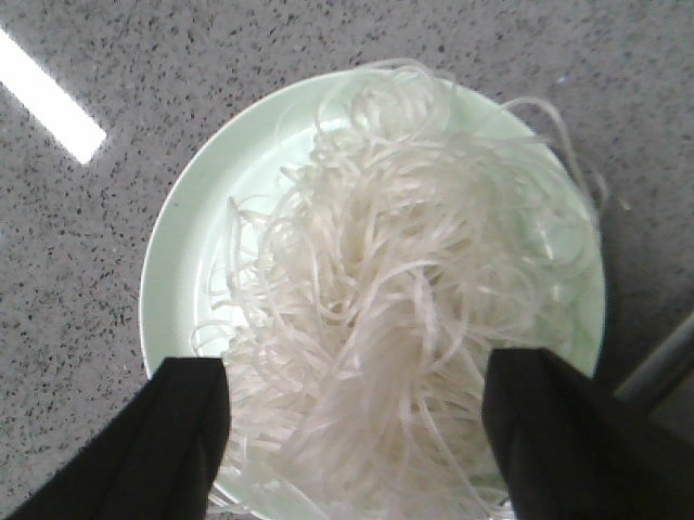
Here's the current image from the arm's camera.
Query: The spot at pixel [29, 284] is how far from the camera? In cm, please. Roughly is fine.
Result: 27 centimeters
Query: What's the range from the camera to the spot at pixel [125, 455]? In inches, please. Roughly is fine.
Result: 4 inches
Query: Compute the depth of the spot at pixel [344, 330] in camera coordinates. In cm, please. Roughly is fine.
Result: 17 centimeters
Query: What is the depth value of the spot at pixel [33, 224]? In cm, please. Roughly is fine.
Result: 27 centimeters
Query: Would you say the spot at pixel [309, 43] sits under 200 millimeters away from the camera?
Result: nope
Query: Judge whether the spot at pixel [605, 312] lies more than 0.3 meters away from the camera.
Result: nope
